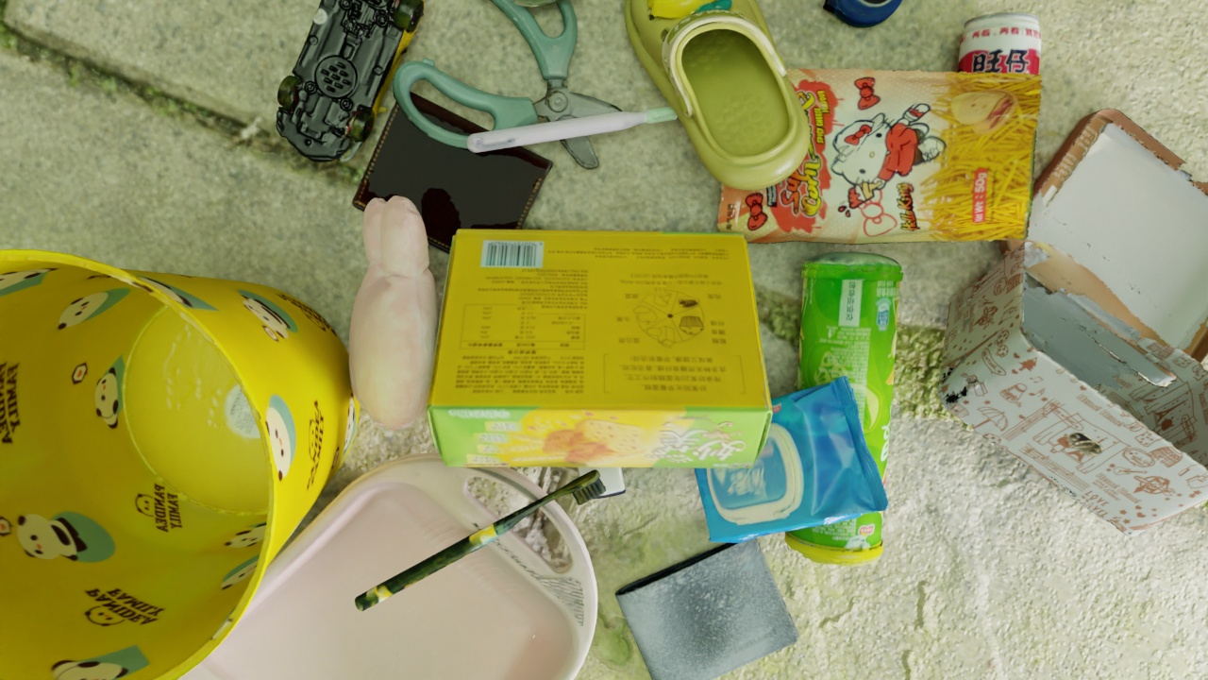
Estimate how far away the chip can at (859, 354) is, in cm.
63.3
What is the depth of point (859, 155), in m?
0.562
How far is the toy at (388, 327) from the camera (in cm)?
60.1
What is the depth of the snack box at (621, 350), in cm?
58.5
